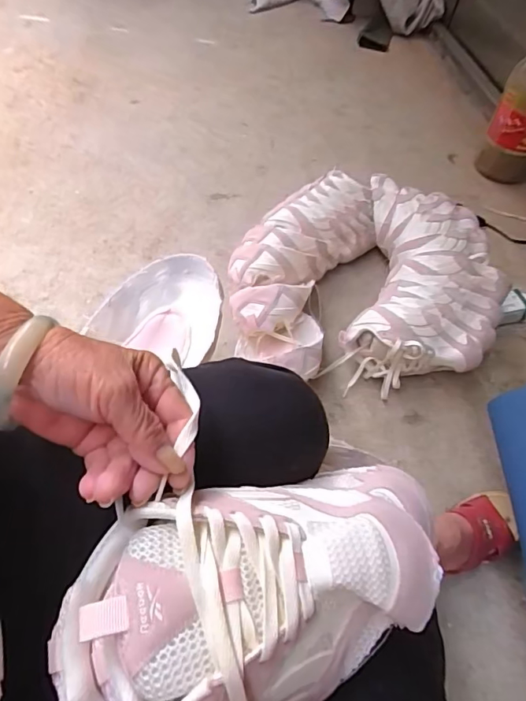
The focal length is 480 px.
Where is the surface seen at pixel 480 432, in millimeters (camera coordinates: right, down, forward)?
(366, 138, 813)

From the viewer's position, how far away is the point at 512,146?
3.739 feet

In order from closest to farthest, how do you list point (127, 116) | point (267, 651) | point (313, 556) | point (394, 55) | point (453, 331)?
point (267, 651)
point (313, 556)
point (453, 331)
point (127, 116)
point (394, 55)

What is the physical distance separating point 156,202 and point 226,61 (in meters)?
0.67

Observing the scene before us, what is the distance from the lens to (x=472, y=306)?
2.725 ft

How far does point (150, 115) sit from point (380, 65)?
76.7 cm

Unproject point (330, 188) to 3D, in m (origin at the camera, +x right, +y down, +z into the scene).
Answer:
(0.138, -0.331, 0.990)

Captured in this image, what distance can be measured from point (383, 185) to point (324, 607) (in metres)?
0.90

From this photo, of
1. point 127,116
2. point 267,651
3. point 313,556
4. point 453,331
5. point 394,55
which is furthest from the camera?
point 394,55

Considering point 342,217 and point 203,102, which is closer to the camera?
point 342,217

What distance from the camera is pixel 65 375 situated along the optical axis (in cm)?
25.0

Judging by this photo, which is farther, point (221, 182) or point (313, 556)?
point (221, 182)

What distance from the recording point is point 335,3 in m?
1.73

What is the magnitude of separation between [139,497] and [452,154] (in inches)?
50.89

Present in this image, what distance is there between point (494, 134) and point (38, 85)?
125.8 centimetres

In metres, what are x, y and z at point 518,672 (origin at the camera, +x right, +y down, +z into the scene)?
(0.328, 0.413, 0.621)

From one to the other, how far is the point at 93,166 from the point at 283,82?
0.65 metres

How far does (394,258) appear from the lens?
3.077ft

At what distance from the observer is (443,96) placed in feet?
4.72

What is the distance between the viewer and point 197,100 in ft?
4.64

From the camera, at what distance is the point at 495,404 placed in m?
0.63

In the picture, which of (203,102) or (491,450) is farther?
(203,102)

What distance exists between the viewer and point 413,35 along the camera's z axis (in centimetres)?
171.1
